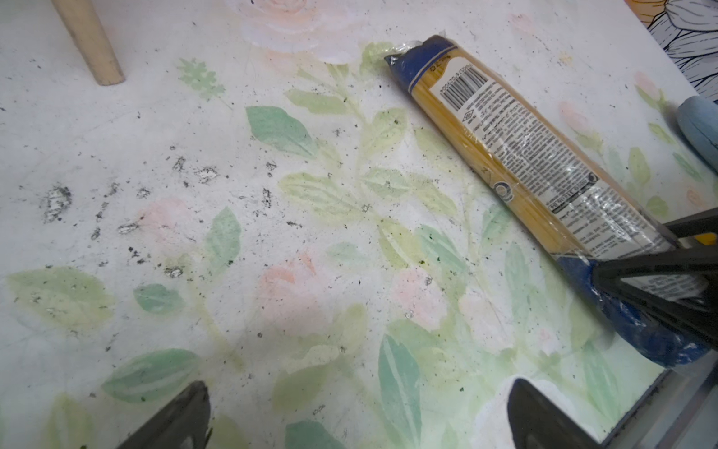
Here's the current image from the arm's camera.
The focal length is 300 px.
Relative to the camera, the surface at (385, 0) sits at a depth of 298 mm.
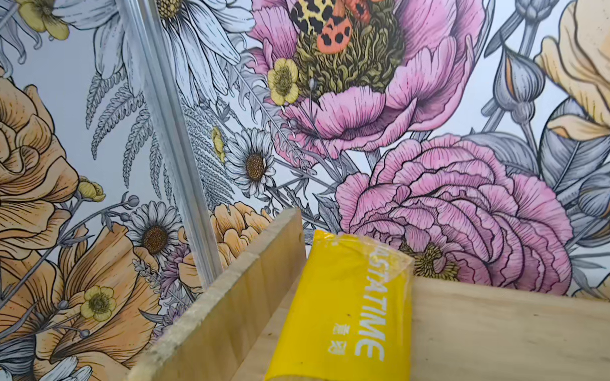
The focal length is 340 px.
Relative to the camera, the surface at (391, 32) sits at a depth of 426 mm.
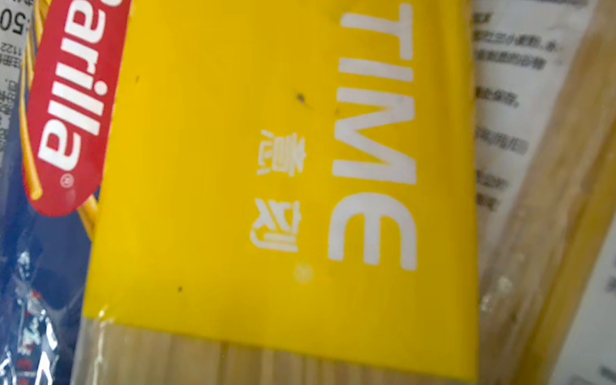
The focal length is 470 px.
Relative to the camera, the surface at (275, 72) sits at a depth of 97 mm.
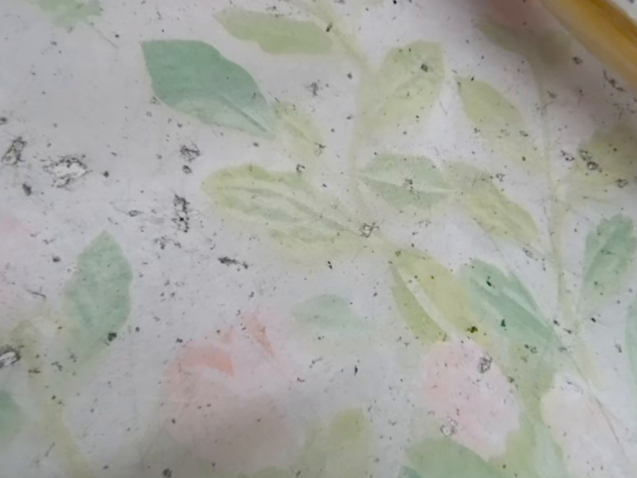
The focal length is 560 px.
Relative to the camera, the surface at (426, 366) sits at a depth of 188 mm.
